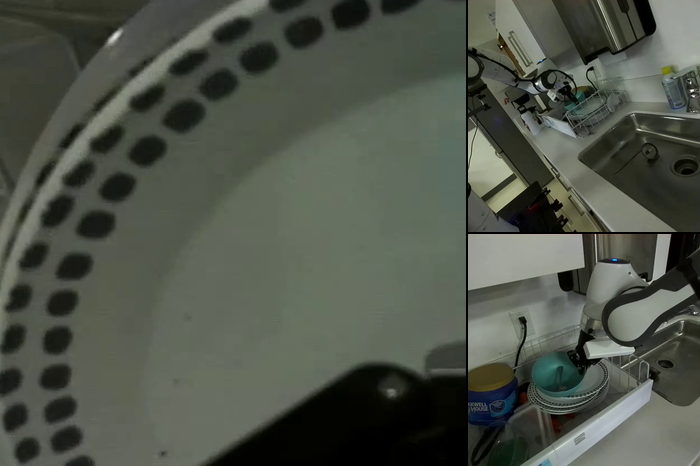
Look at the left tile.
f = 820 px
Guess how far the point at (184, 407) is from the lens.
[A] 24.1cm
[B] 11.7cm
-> A
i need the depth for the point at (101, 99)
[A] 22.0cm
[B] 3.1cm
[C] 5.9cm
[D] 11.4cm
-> A
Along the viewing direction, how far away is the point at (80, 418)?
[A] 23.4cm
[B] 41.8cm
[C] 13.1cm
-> A
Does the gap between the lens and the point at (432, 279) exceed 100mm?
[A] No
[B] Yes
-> B
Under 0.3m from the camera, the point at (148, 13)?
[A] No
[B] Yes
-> B
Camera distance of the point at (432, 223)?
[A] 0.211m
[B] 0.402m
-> A
